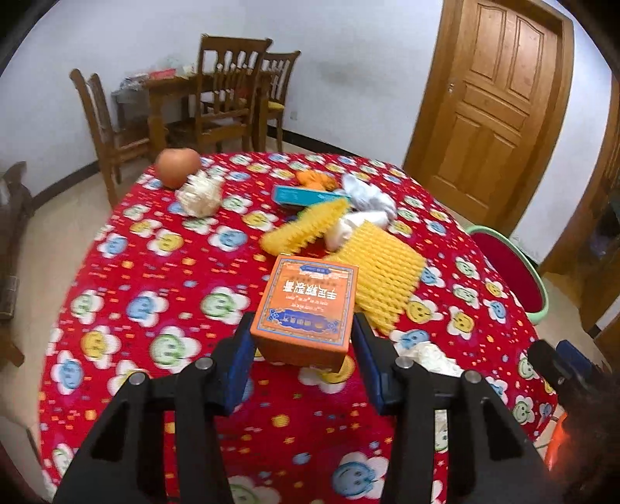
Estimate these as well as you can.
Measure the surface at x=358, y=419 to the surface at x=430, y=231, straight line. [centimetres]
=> 27.7cm.
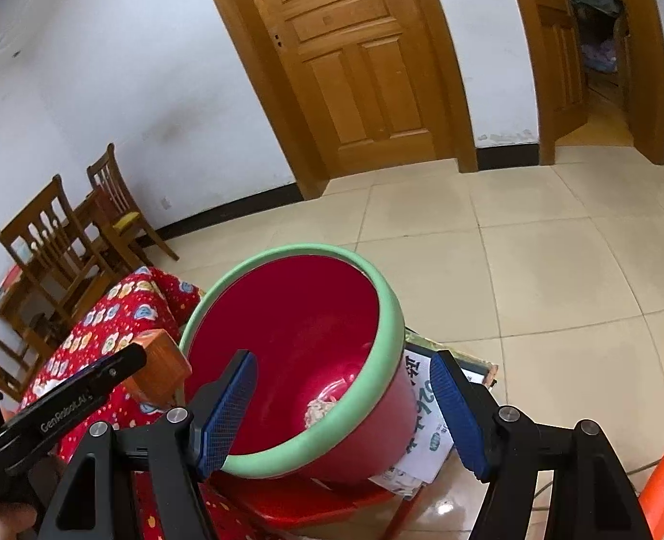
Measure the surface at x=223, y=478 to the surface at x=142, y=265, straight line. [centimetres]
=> 159.3cm.
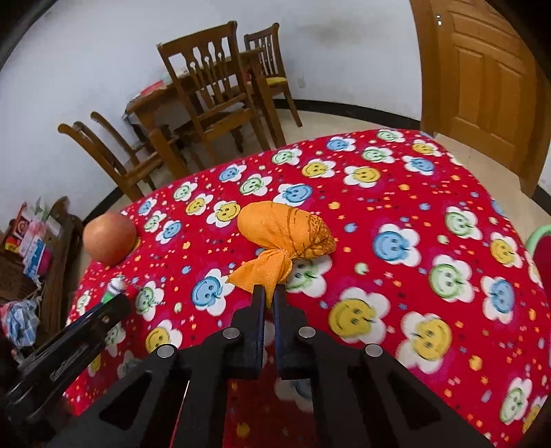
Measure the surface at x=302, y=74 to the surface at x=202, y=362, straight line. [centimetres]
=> 210.8cm.
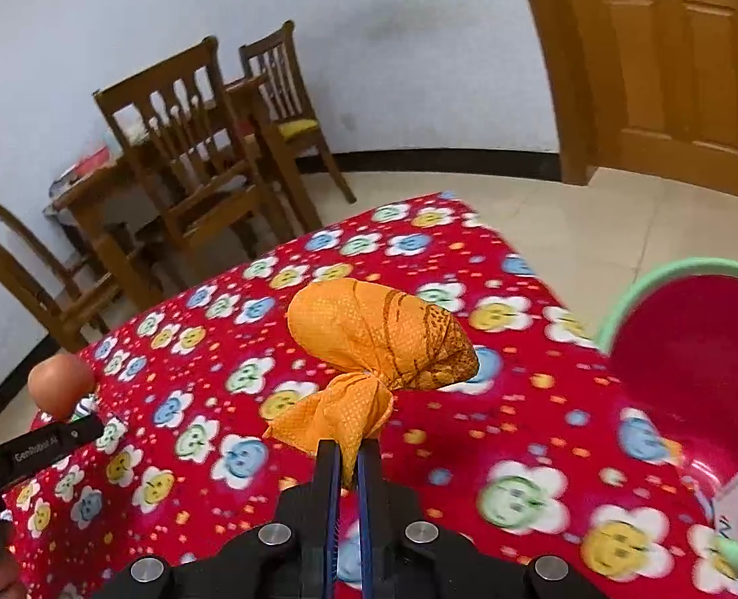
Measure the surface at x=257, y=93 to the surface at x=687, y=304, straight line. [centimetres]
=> 143.5cm.
